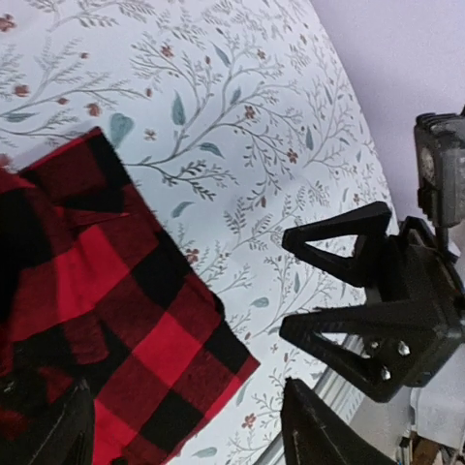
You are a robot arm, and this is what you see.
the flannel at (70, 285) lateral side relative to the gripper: left
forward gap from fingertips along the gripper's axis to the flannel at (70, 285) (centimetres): 7
